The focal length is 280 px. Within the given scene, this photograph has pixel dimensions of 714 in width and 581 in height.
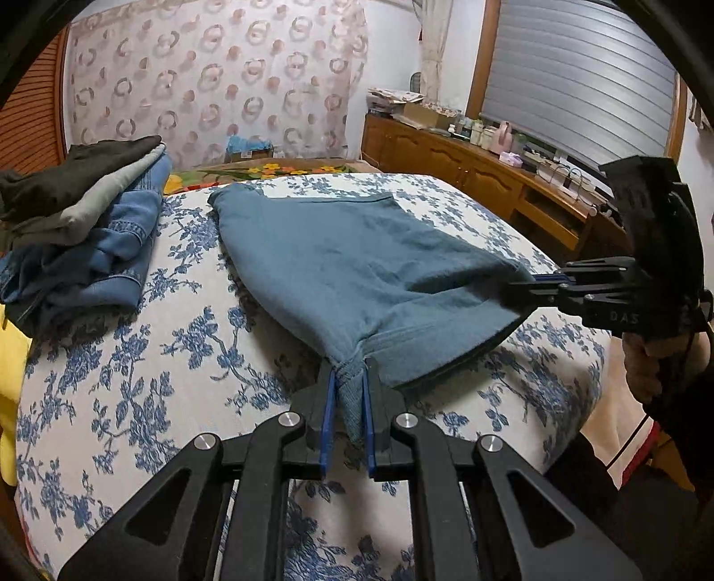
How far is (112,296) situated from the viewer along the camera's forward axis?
0.157m

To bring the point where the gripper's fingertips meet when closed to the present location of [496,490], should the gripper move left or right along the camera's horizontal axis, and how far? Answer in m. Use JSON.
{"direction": "right", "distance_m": 0.034}

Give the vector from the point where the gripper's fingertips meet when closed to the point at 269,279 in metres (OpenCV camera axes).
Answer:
(-0.053, -0.049, 0.049)

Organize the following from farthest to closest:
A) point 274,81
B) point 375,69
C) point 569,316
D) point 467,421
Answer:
1. point 375,69
2. point 274,81
3. point 569,316
4. point 467,421

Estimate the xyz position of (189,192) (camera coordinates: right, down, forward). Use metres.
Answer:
(-0.243, -0.165, 0.347)

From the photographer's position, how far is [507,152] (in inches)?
52.63

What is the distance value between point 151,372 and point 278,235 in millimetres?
156

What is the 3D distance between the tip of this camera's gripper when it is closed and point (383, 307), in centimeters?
7.0

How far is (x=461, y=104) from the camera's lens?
1.595m

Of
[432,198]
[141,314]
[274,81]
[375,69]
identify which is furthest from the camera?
[375,69]

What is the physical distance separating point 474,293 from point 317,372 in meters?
0.126

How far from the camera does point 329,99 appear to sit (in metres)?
1.722

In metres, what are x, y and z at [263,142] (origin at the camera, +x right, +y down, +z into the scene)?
(-0.626, -1.161, 1.717)

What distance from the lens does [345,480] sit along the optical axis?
0.417 ft

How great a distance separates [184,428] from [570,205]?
1506mm

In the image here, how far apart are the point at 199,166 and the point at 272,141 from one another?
588mm

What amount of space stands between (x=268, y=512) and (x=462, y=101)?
2.366m

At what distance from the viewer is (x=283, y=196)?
0.358m

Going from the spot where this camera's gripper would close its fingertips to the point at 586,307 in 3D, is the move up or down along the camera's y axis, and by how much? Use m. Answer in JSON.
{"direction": "up", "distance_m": 0.031}

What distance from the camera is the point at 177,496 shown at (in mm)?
46

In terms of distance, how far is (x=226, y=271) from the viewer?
9.18 inches

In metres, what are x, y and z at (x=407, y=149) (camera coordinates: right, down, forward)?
(0.416, -1.089, 1.740)

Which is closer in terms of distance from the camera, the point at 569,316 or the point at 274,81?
the point at 569,316

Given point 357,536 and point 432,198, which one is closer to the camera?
point 357,536

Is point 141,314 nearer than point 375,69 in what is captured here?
Yes

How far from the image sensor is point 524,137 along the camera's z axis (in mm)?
1265

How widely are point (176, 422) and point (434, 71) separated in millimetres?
2496
